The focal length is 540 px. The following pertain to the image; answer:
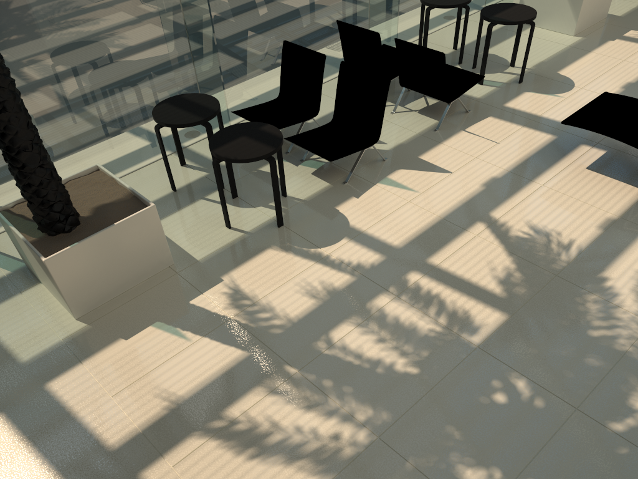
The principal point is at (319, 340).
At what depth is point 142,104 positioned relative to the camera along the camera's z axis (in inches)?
230

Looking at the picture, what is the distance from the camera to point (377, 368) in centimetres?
409

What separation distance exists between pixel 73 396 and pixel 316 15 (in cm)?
554

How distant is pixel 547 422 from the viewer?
371 cm

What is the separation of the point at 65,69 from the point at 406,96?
161 inches

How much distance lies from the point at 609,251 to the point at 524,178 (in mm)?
1298

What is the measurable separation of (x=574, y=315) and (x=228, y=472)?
2957 millimetres

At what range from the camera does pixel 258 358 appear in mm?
4222

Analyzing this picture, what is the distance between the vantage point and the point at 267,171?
19.8 ft

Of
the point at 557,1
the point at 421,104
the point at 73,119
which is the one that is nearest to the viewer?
the point at 73,119

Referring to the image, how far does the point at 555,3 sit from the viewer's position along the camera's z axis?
8.05 m

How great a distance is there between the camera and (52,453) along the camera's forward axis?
12.3 ft

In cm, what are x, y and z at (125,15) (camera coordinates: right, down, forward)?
(-187, -314, 524)

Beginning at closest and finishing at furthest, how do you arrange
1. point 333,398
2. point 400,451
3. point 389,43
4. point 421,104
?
point 400,451 < point 333,398 < point 421,104 < point 389,43

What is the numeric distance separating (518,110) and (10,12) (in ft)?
17.9

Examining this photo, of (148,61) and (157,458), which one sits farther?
(148,61)

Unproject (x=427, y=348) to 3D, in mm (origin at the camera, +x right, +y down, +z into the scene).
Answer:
(836, 59, 4202)

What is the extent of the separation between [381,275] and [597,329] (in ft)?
5.83

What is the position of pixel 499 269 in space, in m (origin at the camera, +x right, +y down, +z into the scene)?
(1.59, -0.63, 4.77)

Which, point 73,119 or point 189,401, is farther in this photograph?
point 73,119

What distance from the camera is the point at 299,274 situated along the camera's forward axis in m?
4.85

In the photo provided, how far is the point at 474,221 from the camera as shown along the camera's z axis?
17.2 feet

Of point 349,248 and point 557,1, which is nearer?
point 349,248
